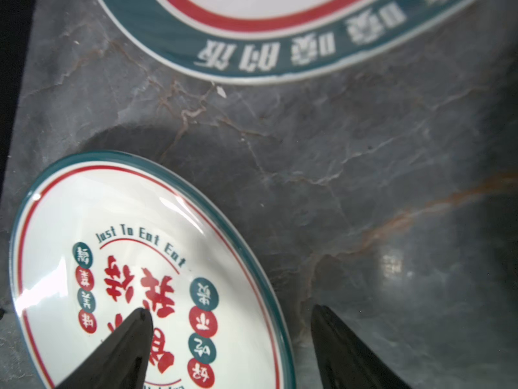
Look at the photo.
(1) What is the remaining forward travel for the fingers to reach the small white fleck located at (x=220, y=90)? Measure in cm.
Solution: 5.5
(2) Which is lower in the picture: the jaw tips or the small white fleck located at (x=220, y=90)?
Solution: The jaw tips
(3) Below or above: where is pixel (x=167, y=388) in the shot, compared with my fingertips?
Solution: Below
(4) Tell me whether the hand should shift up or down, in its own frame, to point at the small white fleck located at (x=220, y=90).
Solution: up
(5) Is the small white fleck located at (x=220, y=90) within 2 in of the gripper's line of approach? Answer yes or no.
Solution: No
